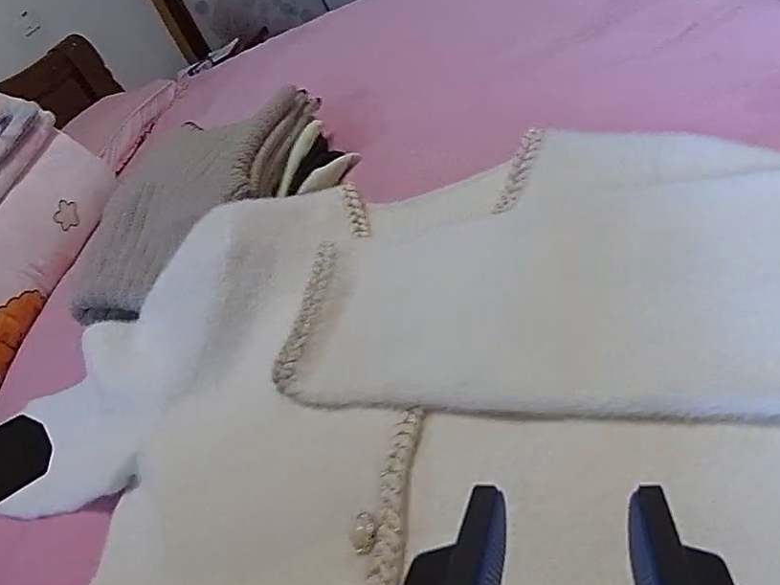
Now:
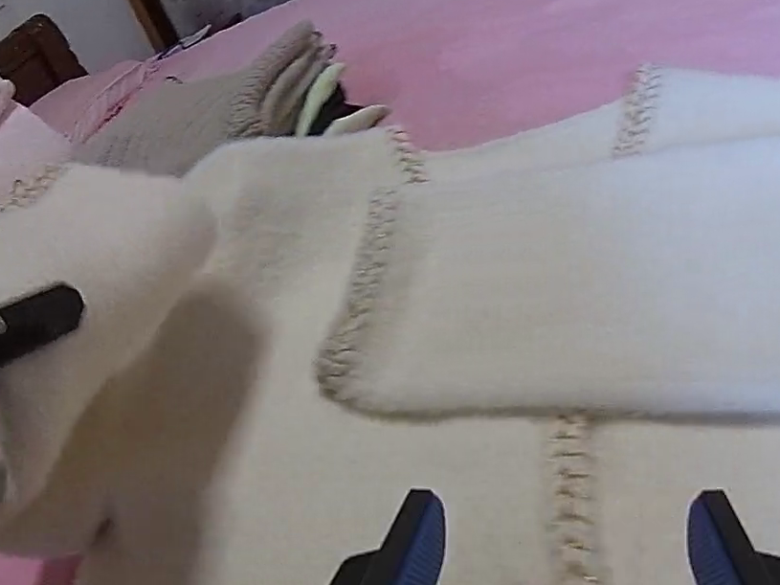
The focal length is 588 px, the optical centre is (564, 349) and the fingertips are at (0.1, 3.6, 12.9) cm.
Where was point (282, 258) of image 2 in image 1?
[260, 292]
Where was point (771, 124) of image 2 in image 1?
[619, 178]
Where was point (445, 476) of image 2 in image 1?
[339, 445]
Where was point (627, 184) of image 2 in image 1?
[500, 234]
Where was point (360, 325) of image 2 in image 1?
[301, 344]
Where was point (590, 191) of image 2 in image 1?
[473, 241]
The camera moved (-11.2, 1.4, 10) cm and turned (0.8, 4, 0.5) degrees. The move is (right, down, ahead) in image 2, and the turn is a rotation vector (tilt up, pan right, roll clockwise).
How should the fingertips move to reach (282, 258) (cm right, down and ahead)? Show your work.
Match in image 1: (260, 292)
Lens distortion: too large to triangulate
Depth ~ 30.4 cm
Right of the camera ~ -16.0 cm
Down from the camera ~ -5.2 cm
Offset = (right, down, depth) - fingertips = (-16.0, -5.2, 30.4) - (0.1, 3.6, 12.9) = (-16.1, -8.8, 17.5) cm
Between the fingers? no
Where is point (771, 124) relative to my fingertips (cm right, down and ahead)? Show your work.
Match in image 1: (619, 178)
Lens distortion: too large to triangulate
Depth ~ 30.4 cm
Right of the camera ~ 11.9 cm
Down from the camera ~ -12.9 cm
Offset = (right, down, depth) - fingertips = (11.9, -12.9, 30.4) - (0.1, 3.6, 12.9) = (11.8, -16.5, 17.5) cm
Between the fingers? no
